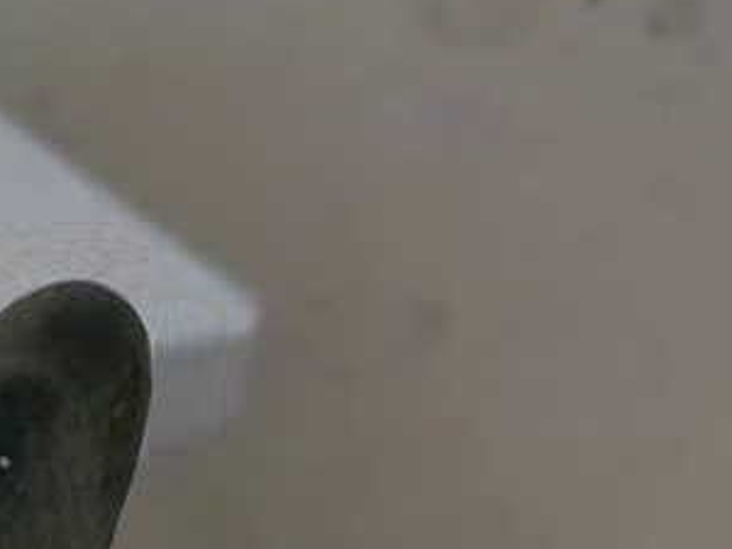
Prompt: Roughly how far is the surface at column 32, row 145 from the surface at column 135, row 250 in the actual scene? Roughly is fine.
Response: 0.11 m.

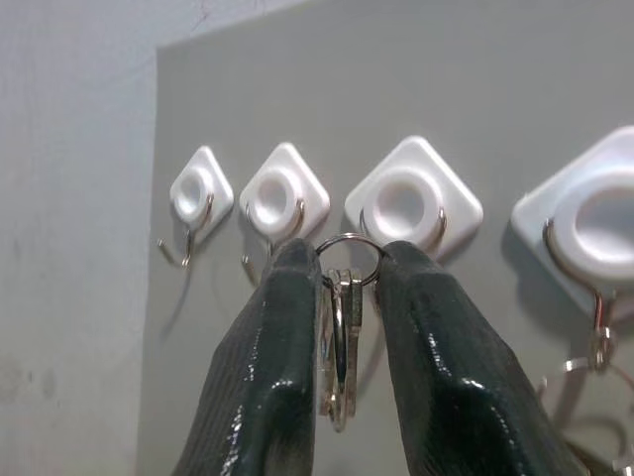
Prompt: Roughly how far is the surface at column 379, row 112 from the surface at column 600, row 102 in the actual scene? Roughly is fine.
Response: 0.07 m.

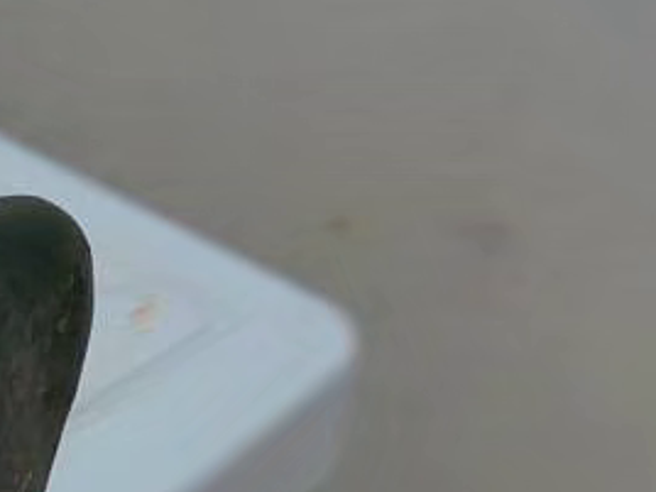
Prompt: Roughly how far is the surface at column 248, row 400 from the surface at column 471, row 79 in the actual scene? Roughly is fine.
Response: 0.19 m.

